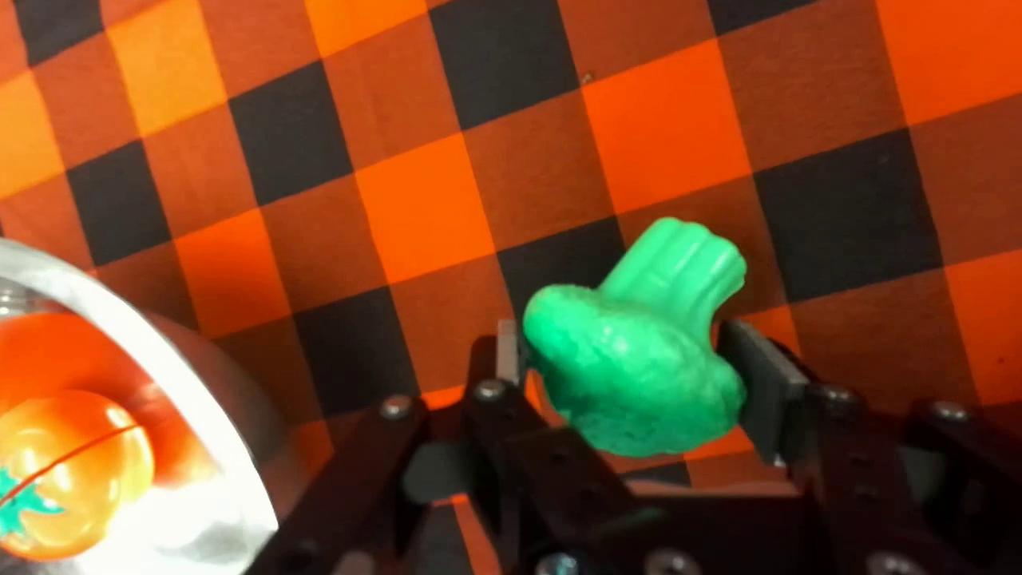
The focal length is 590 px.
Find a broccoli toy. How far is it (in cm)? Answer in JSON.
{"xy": [630, 367], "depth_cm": 13.1}
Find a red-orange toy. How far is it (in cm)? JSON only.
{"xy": [79, 471], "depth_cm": 20.2}
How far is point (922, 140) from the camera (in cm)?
15.8
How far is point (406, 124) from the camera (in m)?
0.19
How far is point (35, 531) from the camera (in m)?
0.20
